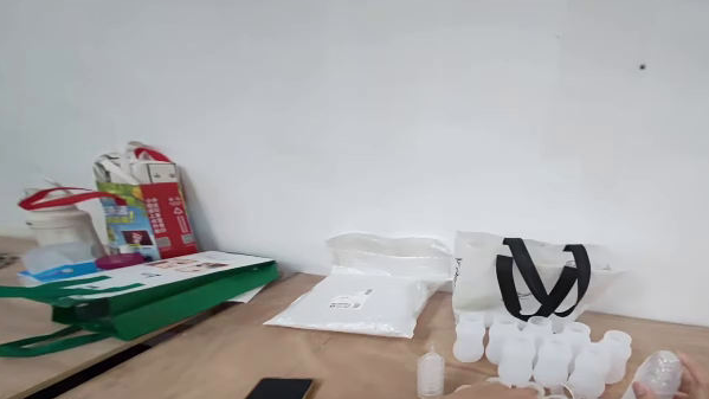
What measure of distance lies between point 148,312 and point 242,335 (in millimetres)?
166

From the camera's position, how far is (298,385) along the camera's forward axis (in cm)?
53.8

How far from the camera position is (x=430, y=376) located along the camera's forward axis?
45.6 cm

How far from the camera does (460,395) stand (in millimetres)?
280

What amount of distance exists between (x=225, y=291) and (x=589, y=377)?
736 millimetres

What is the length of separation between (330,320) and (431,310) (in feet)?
0.655

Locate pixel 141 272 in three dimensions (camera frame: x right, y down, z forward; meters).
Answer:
(-0.395, 0.199, 0.867)

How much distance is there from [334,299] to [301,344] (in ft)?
0.434

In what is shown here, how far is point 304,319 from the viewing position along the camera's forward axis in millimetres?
715

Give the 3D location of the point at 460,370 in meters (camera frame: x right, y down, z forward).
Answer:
(0.154, 0.350, 0.524)

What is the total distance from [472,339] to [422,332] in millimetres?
127

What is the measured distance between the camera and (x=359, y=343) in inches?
24.94

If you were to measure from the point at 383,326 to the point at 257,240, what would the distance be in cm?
50.1

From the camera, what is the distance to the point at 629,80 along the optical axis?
55.9 cm

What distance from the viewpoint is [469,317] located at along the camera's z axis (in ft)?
1.786

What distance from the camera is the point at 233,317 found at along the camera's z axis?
0.792 meters

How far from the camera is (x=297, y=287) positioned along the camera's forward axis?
0.887 meters

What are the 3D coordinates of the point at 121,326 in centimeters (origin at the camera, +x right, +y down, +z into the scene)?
(-37.3, 28.7, 73.4)
